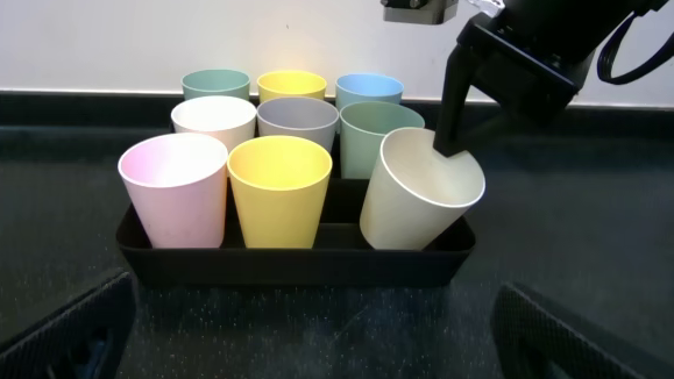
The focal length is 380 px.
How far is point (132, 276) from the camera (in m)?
0.289
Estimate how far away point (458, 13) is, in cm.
43.5
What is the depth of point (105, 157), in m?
0.437
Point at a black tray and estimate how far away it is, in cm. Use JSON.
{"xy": [277, 262], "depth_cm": 26.6}
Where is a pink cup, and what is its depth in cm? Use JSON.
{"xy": [172, 188], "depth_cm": 23.9}
